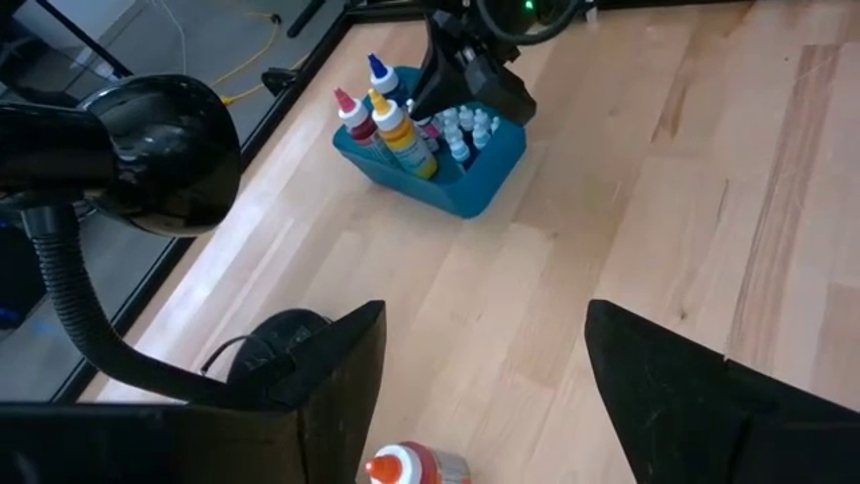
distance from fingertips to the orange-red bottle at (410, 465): 174 millimetres
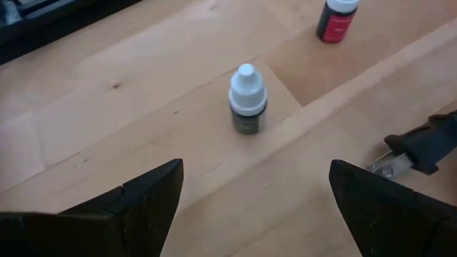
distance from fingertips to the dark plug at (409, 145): 69 millimetres
